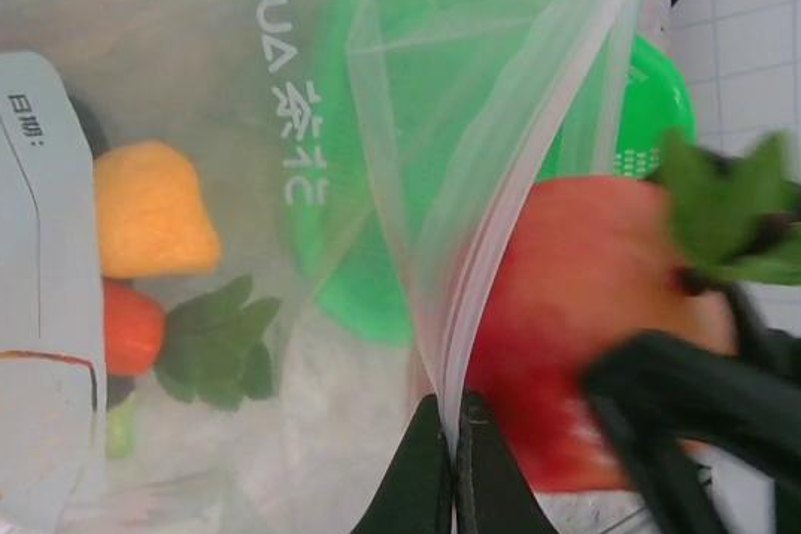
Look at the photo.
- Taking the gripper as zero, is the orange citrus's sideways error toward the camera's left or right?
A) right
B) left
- B
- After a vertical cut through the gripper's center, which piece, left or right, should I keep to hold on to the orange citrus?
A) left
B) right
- A
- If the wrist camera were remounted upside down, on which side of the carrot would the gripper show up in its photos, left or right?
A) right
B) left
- B
